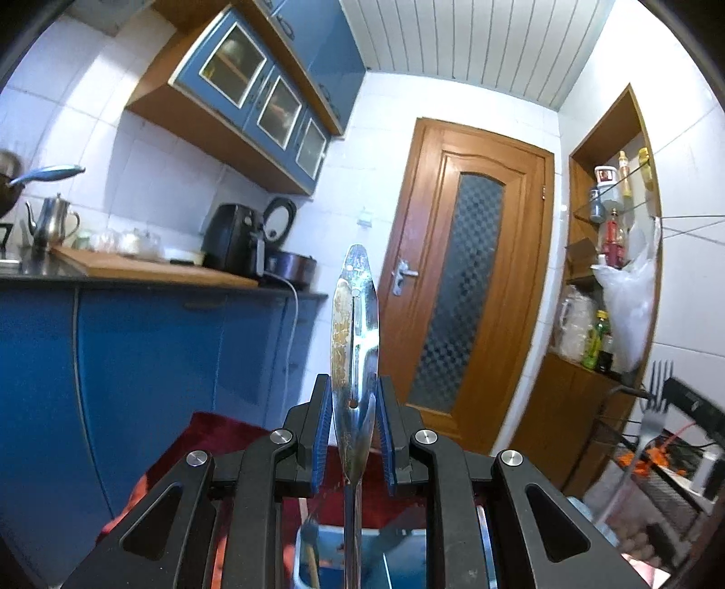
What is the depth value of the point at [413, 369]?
About 55.3 inches from the camera.
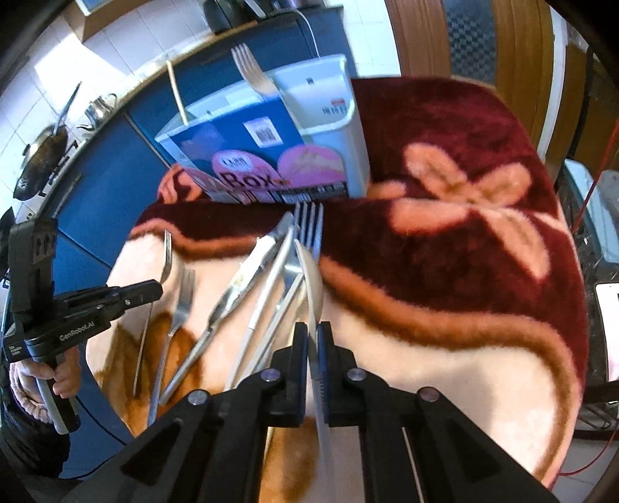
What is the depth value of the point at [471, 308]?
About 4.9 inches from the camera.
